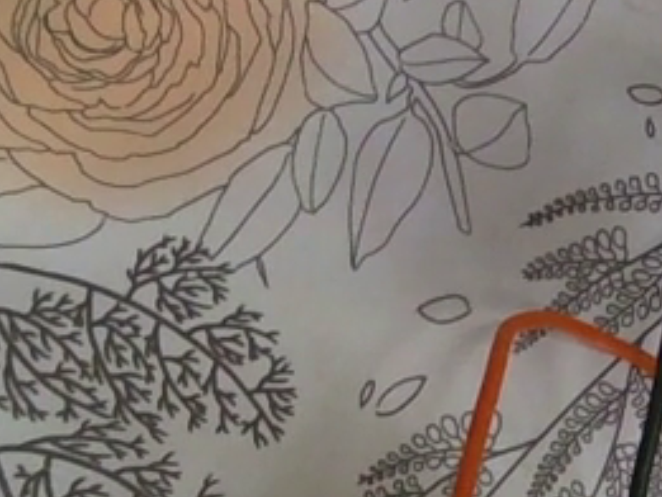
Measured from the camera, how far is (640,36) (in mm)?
112

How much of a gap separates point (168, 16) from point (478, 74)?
0.110 ft

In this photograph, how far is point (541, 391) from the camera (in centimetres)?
10.5

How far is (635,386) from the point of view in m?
0.105

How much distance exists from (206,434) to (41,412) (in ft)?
0.052

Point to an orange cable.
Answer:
(478, 429)

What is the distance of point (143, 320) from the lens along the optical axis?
0.103 meters

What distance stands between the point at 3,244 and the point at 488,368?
5.0cm

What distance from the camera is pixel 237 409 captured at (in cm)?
10.2

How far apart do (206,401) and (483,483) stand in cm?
3.0

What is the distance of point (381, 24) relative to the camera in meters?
0.109

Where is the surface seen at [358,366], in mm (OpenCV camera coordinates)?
(3, 12, 104)

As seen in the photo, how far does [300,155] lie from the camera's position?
0.107m

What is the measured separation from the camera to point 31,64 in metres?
0.106

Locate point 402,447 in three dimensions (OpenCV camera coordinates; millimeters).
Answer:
(8, 21, 103)
